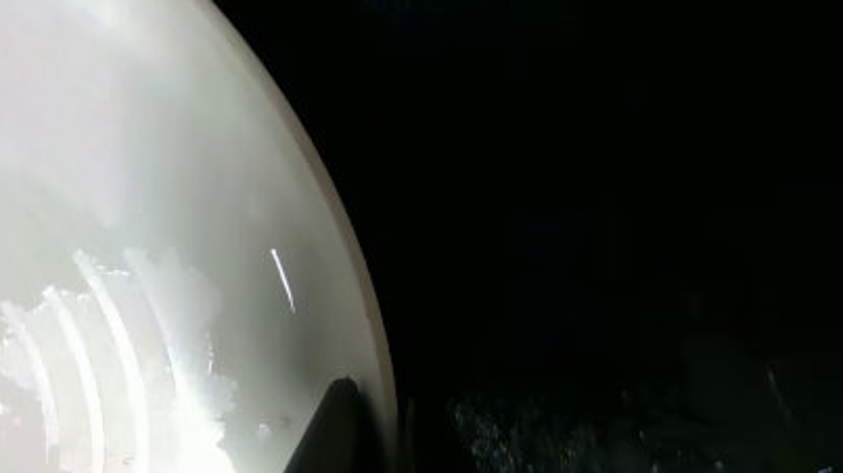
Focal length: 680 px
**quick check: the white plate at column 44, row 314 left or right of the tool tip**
The white plate at column 44, row 314? left.

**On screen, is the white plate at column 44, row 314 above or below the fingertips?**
In the image, the white plate at column 44, row 314 is above the fingertips.

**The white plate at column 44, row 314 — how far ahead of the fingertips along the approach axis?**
Roughly 14mm.

